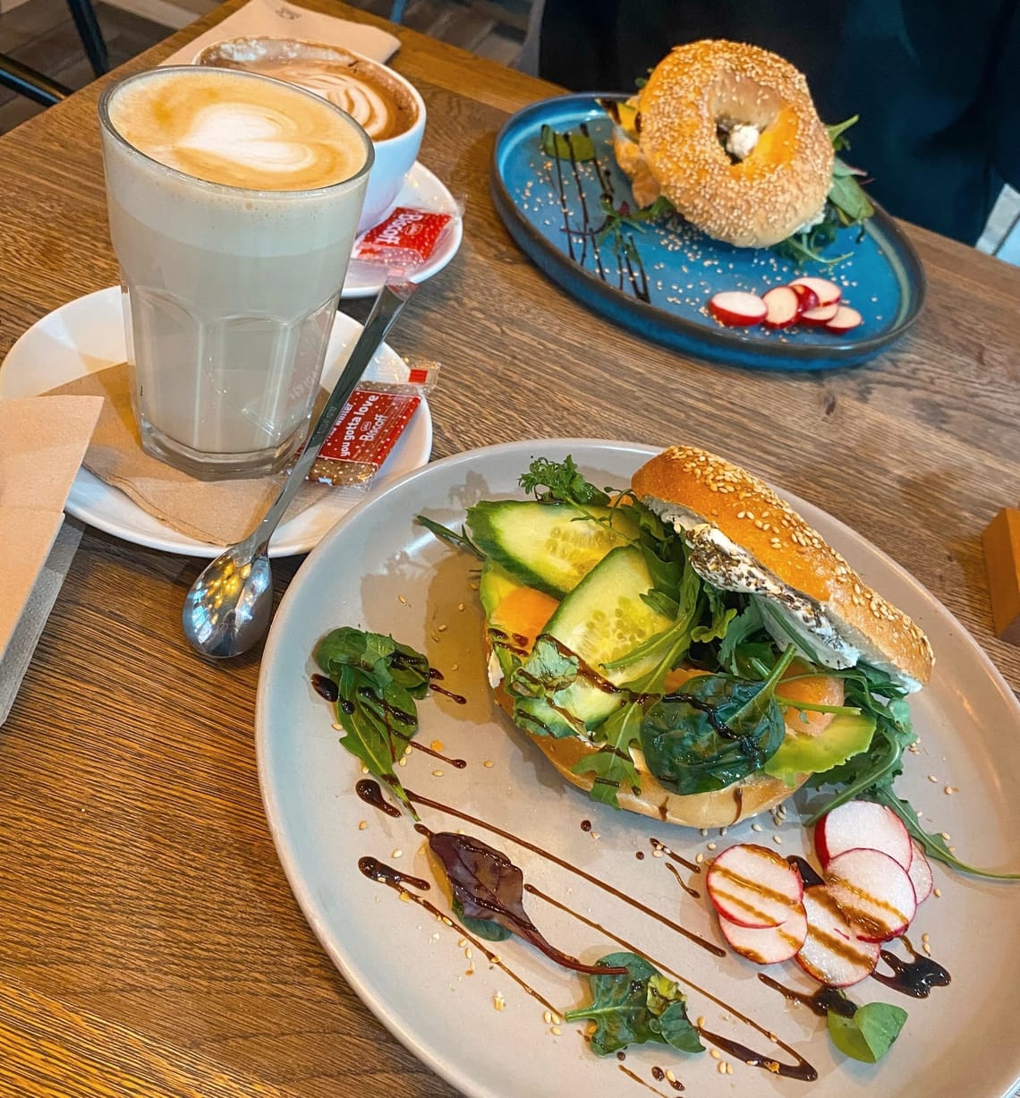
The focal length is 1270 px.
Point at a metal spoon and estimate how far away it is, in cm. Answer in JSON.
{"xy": [245, 562], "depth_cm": 39.3}
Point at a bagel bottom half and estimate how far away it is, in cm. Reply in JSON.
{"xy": [658, 794], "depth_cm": 38.6}
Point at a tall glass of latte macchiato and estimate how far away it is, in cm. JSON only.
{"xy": [227, 257], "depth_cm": 37.3}
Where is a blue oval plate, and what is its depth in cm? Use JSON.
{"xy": [685, 256], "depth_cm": 64.4}
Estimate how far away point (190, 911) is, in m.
0.337
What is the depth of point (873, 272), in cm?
67.4
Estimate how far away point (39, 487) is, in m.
0.369
